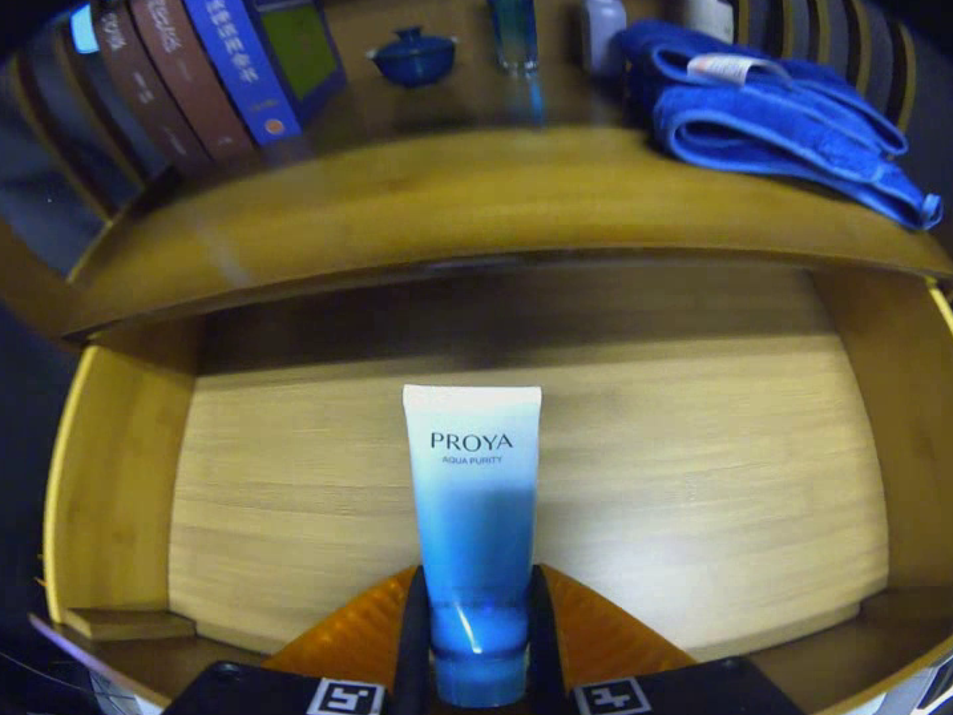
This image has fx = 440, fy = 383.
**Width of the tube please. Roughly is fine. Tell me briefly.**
The estimated width of the tube is 0.04 m.

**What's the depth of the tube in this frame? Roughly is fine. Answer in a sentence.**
As far as I can tell, the tube is 0.13 m from the camera.

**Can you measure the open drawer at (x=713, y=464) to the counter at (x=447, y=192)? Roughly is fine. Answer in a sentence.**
The straight-line distance between the open drawer and the counter is 0.21 m.

